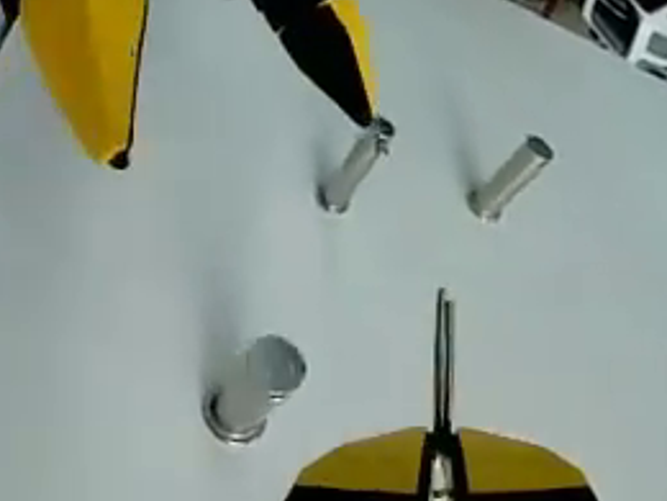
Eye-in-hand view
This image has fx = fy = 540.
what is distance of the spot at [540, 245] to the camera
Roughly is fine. 36 centimeters.
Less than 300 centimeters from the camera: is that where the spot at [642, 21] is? Yes.
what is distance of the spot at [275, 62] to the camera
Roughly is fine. 35 centimeters.
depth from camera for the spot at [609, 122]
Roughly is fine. 54 centimeters.
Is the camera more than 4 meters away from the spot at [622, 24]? No.
